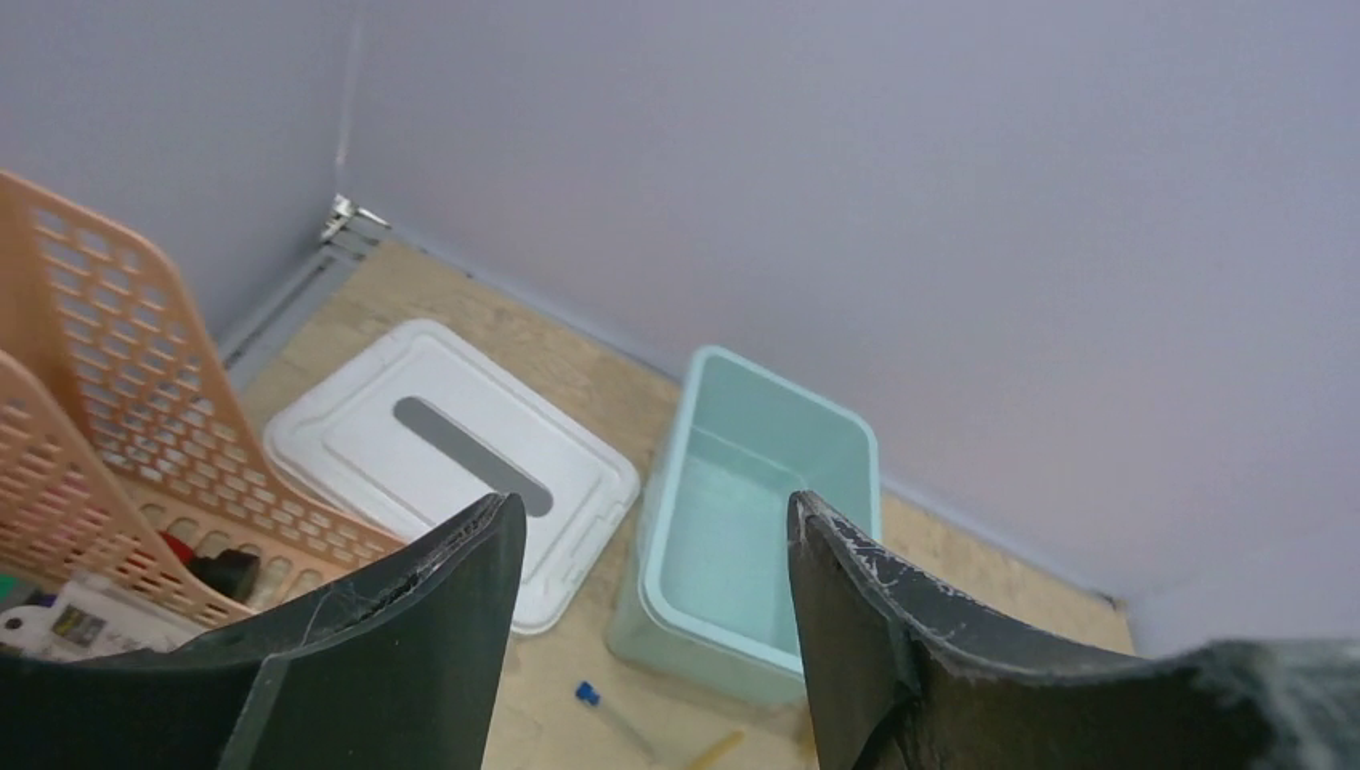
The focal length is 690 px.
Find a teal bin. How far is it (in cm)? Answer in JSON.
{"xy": [767, 441], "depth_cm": 74.6}
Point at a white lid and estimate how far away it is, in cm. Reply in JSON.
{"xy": [422, 432], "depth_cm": 62.1}
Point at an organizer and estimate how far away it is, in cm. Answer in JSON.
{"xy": [133, 464], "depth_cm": 48.4}
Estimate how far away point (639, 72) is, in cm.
59.7
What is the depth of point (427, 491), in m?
0.589
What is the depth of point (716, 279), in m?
0.734
